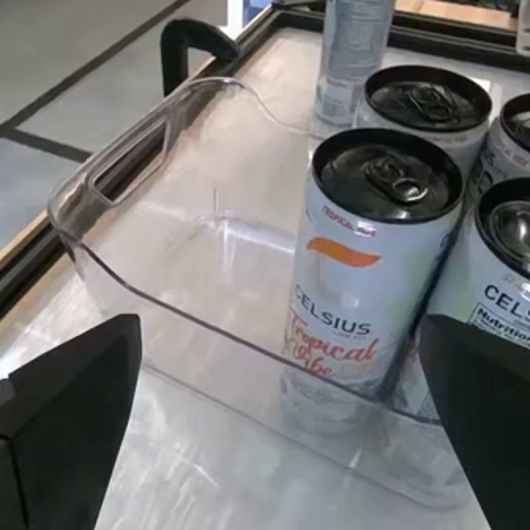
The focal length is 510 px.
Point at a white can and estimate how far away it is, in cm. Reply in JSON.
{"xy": [338, 98], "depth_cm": 40.7}
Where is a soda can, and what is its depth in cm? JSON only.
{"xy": [421, 101], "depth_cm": 22.0}
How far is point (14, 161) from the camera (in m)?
2.00
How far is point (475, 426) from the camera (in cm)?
8.7
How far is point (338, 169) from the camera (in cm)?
18.5
